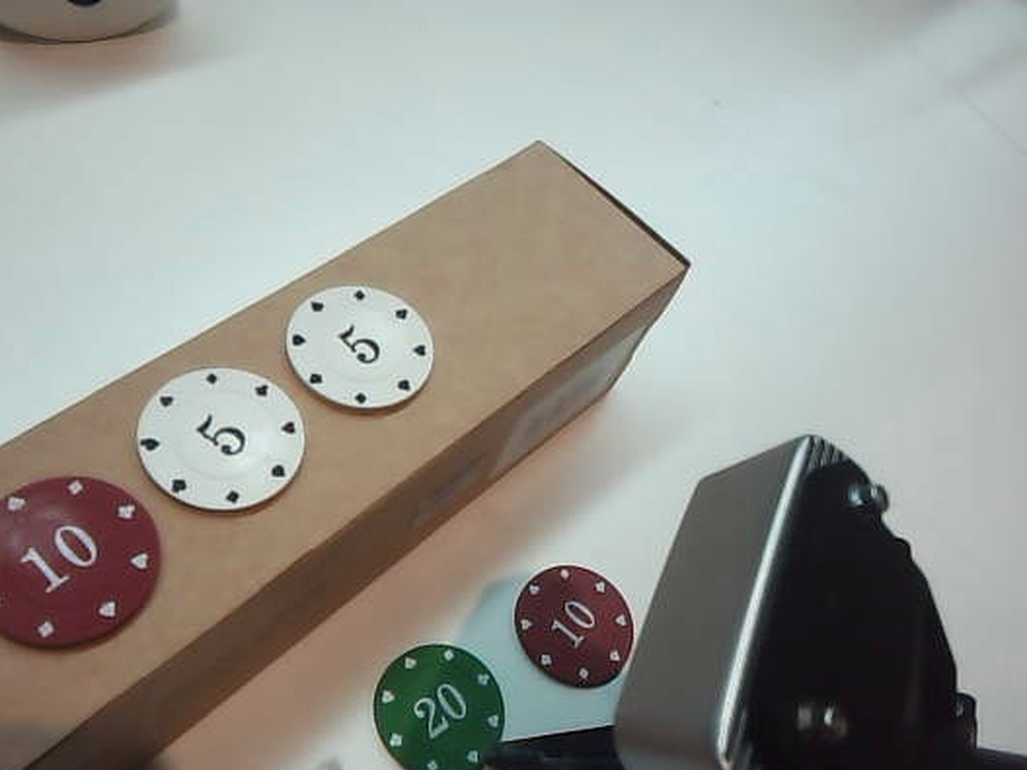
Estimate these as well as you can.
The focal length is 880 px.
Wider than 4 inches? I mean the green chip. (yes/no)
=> no
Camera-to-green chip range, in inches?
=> around 10.1 inches
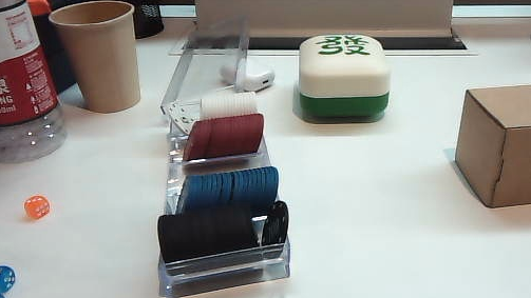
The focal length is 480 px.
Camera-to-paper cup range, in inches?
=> around 17.4 inches
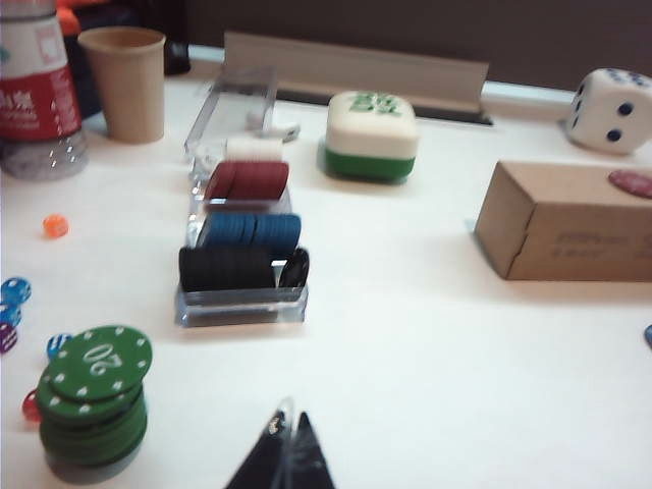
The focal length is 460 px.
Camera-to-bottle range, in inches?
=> around 13.6 inches
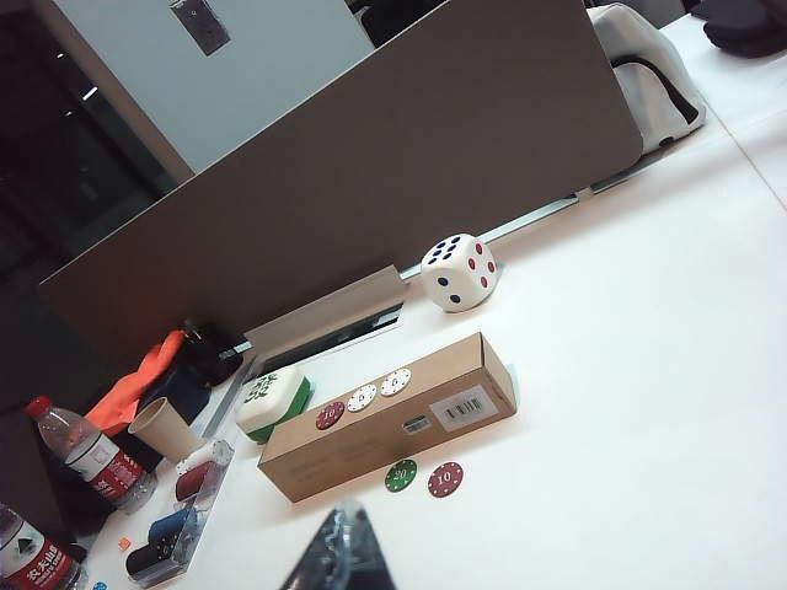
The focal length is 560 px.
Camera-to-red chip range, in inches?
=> around 24.5 inches
